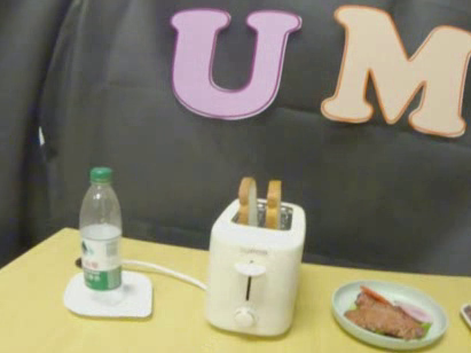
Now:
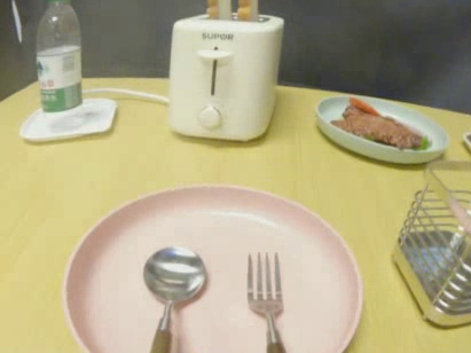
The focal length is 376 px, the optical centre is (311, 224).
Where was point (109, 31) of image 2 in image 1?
[137, 189]
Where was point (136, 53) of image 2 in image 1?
[163, 215]
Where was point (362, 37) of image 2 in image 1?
[370, 207]
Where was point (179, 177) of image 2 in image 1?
out of view
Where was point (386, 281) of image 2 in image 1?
out of view
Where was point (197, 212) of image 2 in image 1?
out of view
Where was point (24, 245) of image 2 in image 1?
out of view
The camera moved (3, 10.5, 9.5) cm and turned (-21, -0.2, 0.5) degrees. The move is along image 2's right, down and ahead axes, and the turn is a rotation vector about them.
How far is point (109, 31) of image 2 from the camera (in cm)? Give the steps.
In image 1: (137, 189)
Lens distortion: too large to triangulate
Estimated depth ≈ 67.3 cm
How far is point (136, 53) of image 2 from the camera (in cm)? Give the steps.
In image 1: (163, 215)
Lens distortion: too large to triangulate
Estimated depth ≈ 71.9 cm
